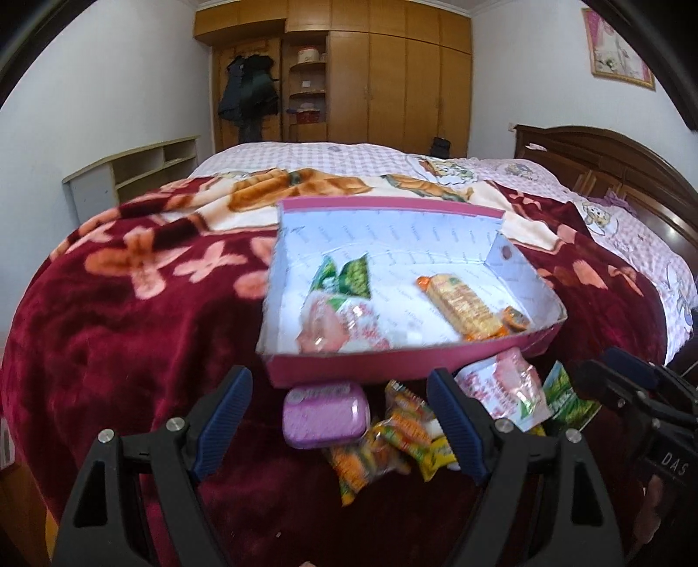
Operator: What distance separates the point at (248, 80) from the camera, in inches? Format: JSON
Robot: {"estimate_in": 83.1}
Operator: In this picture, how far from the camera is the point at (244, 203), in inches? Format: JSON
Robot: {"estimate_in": 19.7}
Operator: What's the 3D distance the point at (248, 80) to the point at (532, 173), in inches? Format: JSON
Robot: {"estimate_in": 114.1}
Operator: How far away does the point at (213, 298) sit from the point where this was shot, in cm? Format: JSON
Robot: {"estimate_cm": 24.0}
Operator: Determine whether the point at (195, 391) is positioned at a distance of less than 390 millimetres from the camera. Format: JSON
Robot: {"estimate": true}
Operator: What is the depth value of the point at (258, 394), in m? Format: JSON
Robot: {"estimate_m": 0.191}
